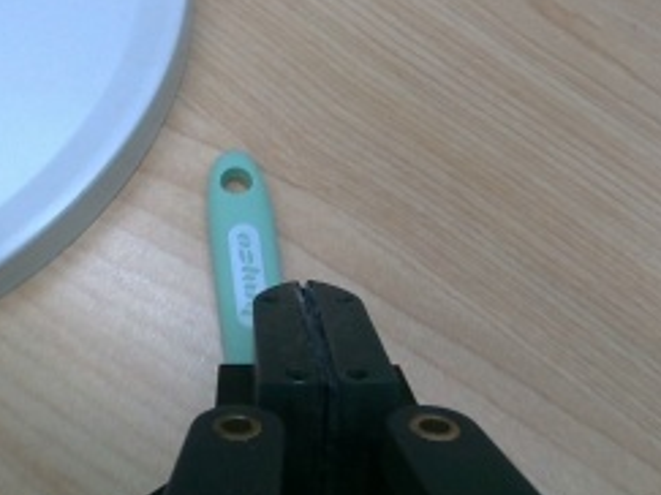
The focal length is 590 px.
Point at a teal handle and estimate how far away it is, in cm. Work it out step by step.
Pixel: (243, 227)
Endpoints: (212, 261), (280, 253)
Apparent span = √((280 - 212)² + (261 - 253)²) = 68 px
Actual span ≈ 1.5 cm
Distance = focal length × actual span / apparent span = 590 × 1.5 / 68 = 13.0 cm
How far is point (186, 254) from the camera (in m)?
0.139
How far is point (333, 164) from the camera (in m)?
0.147
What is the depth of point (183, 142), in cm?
14.8
